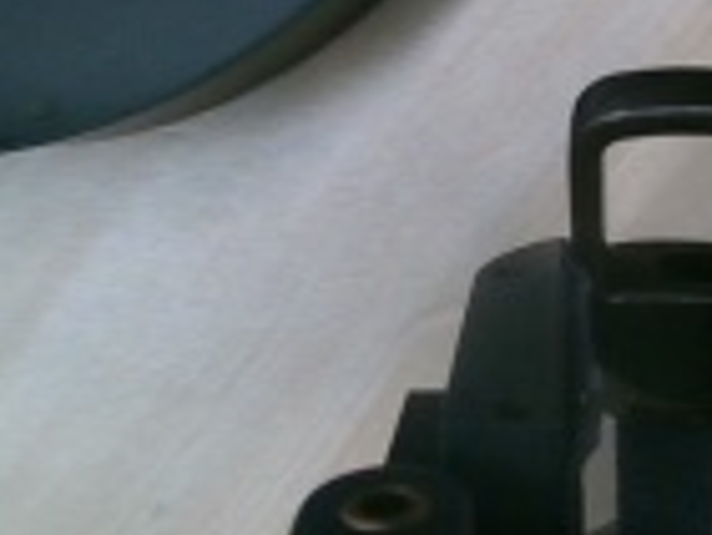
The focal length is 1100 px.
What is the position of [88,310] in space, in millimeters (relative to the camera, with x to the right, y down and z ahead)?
(-36, 6, 162)

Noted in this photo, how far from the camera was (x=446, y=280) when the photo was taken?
0.506 feet

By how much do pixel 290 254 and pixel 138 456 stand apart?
1.44 inches

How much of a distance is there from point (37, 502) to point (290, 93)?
0.226ft

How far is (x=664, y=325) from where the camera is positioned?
88mm

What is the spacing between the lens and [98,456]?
0.543 feet

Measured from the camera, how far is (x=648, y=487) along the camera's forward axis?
0.091m

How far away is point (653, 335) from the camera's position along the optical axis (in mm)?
88

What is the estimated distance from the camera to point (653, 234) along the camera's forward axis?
147 mm

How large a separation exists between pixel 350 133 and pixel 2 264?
0.168 ft

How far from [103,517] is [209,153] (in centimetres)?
5.5

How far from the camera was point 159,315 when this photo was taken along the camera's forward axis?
0.528 feet

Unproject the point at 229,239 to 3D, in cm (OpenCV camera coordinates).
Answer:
(-1.6, -0.4, 15.8)

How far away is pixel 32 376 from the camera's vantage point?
6.49 inches

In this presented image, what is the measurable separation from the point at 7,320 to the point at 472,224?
0.065m

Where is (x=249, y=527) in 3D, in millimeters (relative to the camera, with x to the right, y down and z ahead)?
(-14, 37, 164)

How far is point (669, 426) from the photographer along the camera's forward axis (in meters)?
0.090
